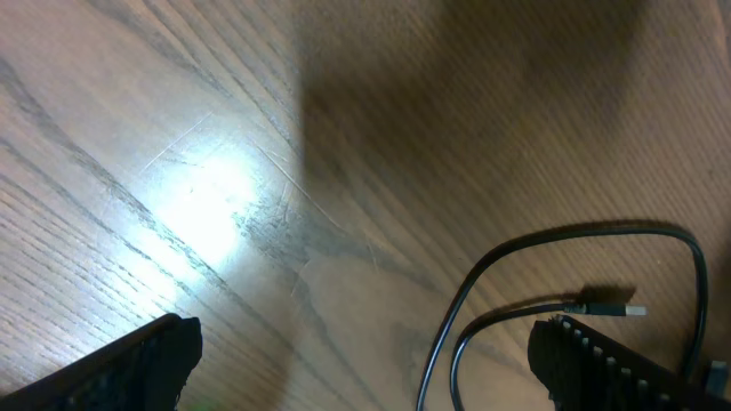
Q1. How far should you strafe to line up with the curved stretch? Reply in plain English.
A1. 14 cm to the right, approximately.

Q2. How far should the end effector advance along its axis to be level with the curved stretch? Reply in plain English.
A2. Something like 11 cm.

